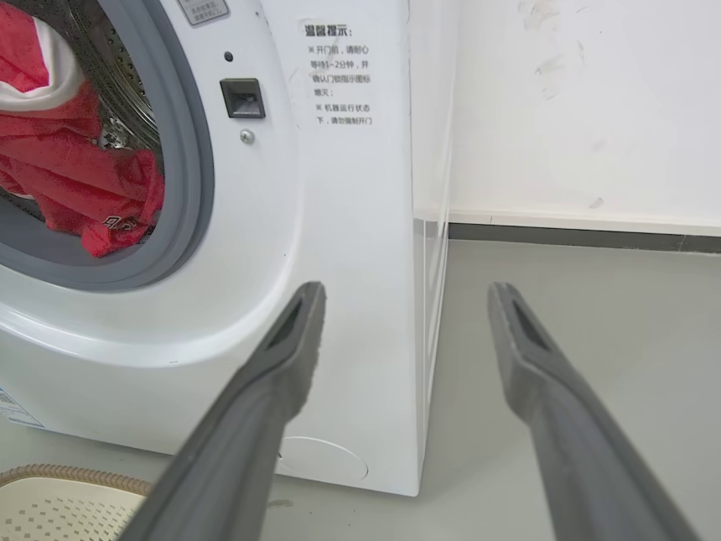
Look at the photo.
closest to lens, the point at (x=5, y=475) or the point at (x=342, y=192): point at (x=342, y=192)
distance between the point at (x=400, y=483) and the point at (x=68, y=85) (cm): 47.5
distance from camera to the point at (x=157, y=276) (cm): 35.5
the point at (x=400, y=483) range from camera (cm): 46.9
